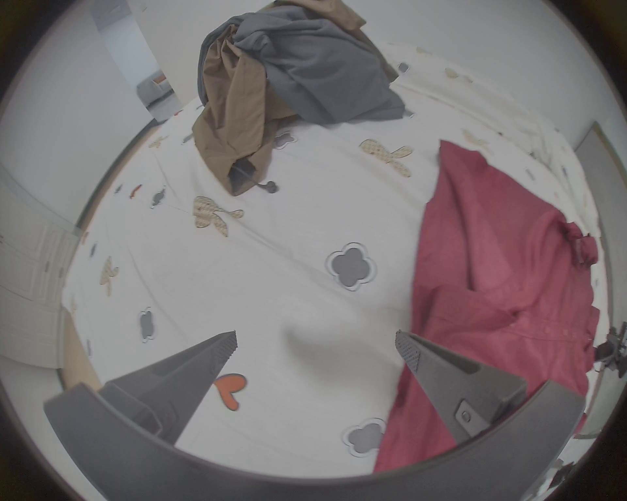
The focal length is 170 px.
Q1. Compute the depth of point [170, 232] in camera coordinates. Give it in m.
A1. 0.197

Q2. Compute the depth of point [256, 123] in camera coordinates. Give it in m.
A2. 0.195

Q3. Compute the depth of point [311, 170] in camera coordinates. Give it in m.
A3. 0.207

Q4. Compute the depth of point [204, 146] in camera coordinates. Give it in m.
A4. 0.187

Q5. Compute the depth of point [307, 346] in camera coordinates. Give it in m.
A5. 0.138

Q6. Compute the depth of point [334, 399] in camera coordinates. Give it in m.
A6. 0.120

